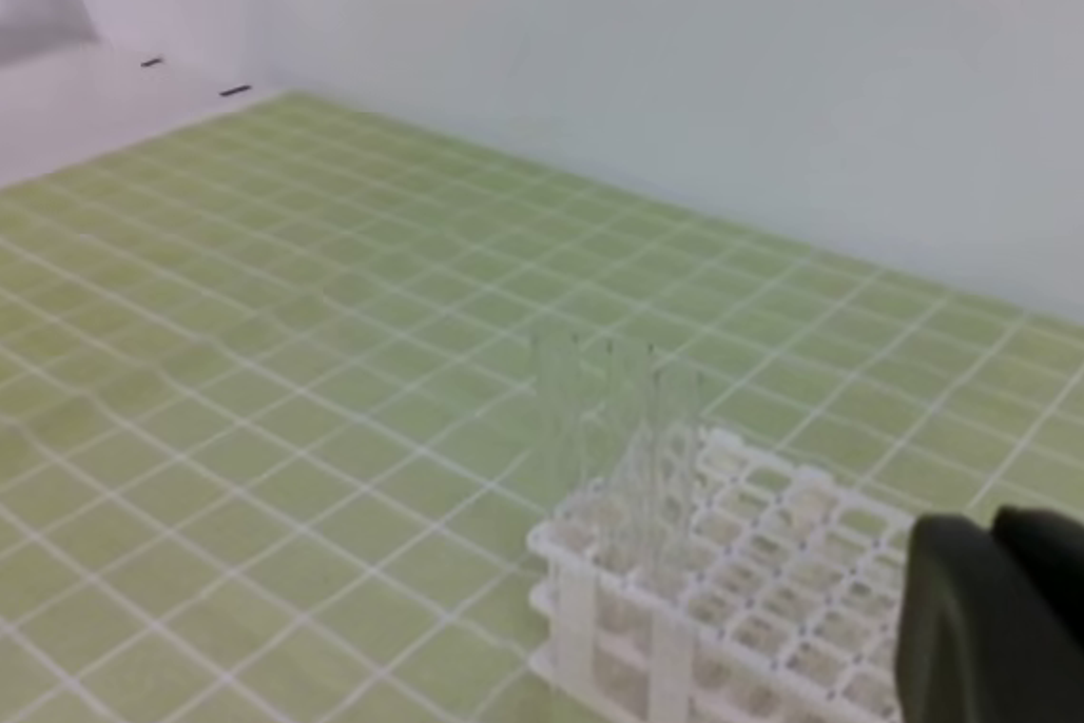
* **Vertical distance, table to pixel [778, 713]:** 38 mm
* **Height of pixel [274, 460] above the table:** 0 mm
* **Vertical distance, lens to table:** 337 mm
